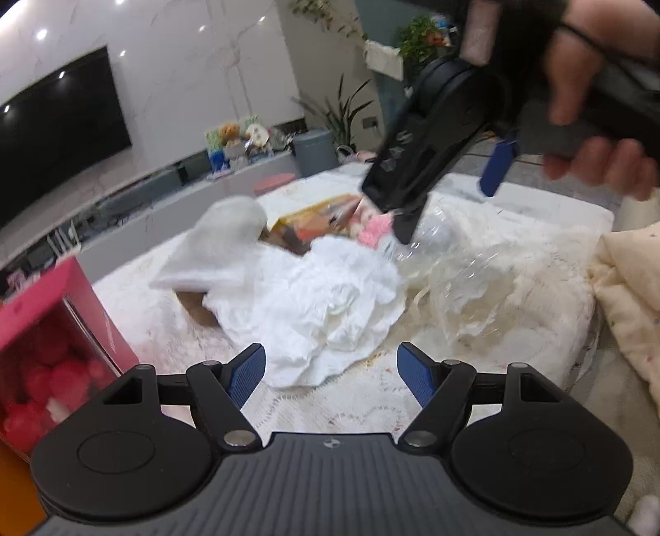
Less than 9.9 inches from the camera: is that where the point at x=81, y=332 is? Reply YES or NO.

YES

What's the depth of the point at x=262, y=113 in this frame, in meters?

1.738 meters

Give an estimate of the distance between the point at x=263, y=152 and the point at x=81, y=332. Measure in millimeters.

1817 millimeters

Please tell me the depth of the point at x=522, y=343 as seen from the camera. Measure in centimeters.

15.4 centimeters

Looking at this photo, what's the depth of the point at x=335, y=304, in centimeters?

19.4 centimeters

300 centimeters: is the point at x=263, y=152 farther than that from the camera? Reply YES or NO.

NO

